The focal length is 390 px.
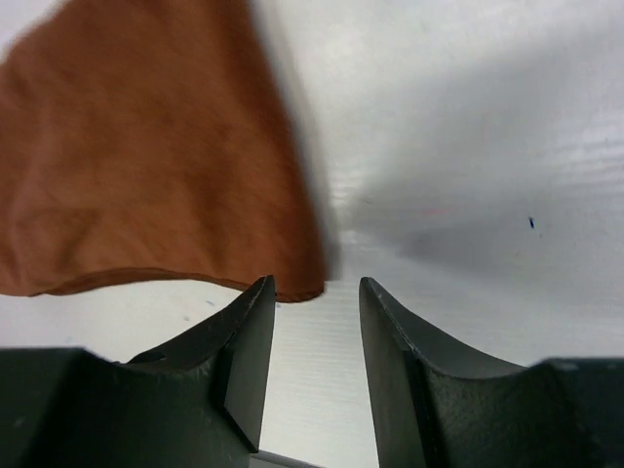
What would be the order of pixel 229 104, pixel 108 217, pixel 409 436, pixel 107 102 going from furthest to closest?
pixel 108 217
pixel 107 102
pixel 229 104
pixel 409 436

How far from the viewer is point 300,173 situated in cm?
16.5

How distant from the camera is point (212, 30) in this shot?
0.145 m

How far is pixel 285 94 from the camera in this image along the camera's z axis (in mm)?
155

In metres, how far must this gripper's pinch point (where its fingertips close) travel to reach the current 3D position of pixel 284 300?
0.038

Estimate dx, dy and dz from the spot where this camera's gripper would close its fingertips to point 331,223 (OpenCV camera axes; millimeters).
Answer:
(7, -25, 21)

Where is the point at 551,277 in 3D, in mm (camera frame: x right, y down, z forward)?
(84, 13, 137)

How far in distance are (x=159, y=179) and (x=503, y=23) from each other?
15.7cm

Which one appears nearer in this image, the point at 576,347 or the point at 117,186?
the point at 576,347

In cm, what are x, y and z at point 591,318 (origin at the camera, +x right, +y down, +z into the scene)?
(9.8, 2.8, 13.7)

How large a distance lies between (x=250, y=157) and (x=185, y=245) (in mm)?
68

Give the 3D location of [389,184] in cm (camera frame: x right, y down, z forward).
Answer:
(2.7, -2.2, 15.1)

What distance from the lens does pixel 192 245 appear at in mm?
200

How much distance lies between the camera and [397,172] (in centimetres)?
14.7

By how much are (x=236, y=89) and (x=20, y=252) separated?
0.216 m

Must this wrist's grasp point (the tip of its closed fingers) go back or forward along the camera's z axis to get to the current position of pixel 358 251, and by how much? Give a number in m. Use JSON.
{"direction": "forward", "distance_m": 0.021}

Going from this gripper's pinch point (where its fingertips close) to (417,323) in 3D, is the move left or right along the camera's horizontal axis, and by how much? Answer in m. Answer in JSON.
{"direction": "right", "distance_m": 0.026}

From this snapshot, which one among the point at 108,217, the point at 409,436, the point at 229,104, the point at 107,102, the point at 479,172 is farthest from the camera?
the point at 108,217

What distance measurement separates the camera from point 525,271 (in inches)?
5.55

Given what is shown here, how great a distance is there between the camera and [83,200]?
0.208 metres

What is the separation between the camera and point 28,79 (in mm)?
194

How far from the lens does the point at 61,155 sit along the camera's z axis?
20.2cm

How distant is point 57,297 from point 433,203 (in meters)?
0.332

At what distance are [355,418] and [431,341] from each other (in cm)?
15.6

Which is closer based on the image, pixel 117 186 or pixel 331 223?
pixel 331 223

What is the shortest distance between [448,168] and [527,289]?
0.055 m

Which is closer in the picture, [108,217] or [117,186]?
[117,186]
